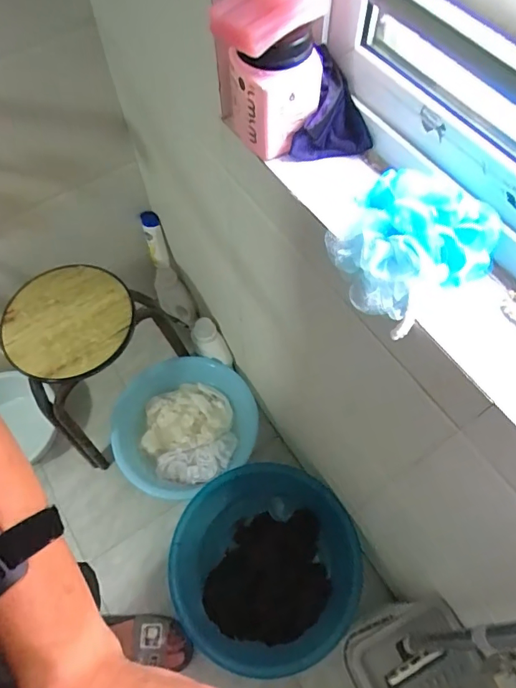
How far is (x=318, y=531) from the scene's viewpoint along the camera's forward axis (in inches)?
45.12

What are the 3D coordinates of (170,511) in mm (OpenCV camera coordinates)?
(-232, 443, 1244)

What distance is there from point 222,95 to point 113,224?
70.9 cm

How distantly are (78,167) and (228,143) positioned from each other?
337 millimetres

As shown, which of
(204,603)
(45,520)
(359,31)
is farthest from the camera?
(204,603)

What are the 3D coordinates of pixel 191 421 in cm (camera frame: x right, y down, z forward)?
(-18.5, 21.5, 129.9)

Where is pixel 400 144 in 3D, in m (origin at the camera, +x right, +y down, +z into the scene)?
(0.158, -0.221, 0.521)

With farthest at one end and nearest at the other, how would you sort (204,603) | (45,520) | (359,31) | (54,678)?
(204,603) → (359,31) → (45,520) → (54,678)

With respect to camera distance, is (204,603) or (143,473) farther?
(143,473)

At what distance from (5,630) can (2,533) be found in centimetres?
4.9

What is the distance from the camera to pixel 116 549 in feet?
4.015

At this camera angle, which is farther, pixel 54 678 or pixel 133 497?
pixel 133 497

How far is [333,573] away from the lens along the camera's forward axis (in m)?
1.094

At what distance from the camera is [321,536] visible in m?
1.140

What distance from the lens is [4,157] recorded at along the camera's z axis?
0.936m

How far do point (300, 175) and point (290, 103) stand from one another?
8.4cm

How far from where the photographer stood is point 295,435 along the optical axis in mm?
1341

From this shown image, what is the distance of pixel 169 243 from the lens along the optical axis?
1.300 metres

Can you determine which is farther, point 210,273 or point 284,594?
point 210,273

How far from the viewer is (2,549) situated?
0.258 metres

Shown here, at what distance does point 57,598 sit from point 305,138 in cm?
47.6

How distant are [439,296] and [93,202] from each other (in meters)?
0.924

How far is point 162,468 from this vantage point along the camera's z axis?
4.067 ft
